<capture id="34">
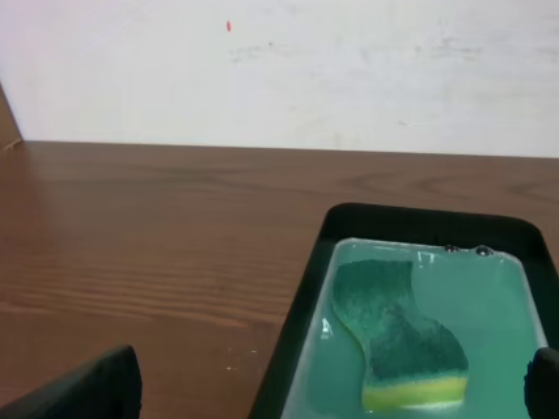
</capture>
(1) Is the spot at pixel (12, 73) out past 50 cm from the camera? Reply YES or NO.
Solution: YES
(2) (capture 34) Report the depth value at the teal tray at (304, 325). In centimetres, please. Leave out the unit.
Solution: 31.7
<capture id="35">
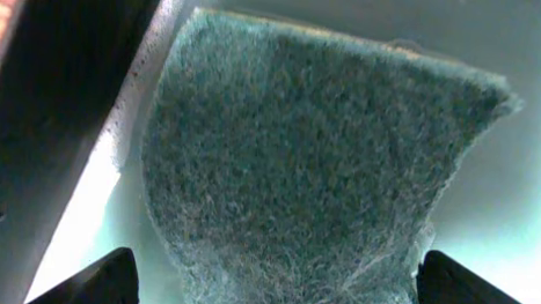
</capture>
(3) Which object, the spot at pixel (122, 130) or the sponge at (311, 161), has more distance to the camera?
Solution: spot at pixel (122, 130)
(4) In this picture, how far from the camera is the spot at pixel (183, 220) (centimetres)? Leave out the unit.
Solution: 8.0
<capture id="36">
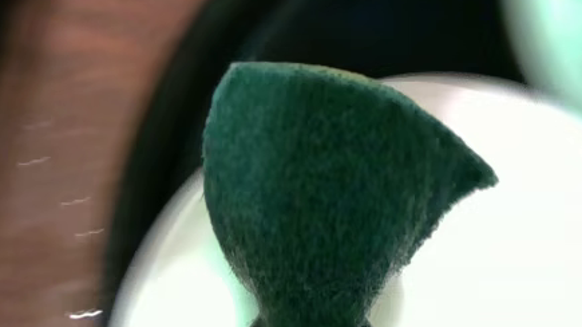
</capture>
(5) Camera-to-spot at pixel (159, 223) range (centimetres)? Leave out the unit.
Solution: 14.6
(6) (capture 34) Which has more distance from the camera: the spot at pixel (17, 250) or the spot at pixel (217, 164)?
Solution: spot at pixel (217, 164)
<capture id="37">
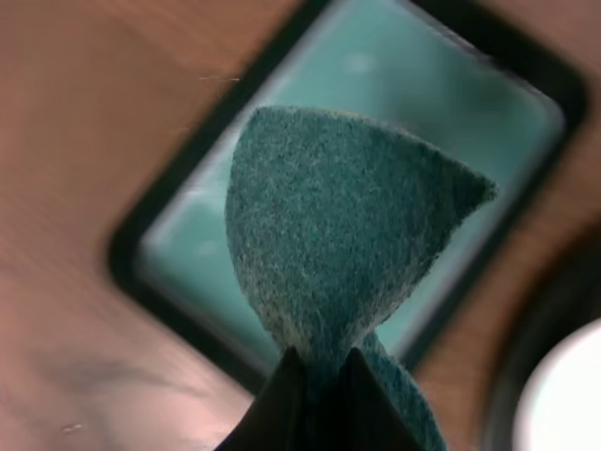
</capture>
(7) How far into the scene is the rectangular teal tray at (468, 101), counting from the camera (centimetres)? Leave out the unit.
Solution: 27.0
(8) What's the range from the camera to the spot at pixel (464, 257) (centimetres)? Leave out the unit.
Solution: 25.9
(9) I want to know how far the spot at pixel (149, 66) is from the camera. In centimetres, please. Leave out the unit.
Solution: 29.1
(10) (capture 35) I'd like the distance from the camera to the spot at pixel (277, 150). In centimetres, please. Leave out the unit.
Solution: 7.3
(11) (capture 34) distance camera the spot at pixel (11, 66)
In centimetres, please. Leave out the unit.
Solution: 66.1
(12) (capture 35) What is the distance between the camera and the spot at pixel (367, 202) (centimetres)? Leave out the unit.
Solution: 7.4
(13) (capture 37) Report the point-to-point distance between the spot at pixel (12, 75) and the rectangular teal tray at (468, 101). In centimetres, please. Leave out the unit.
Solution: 32.0
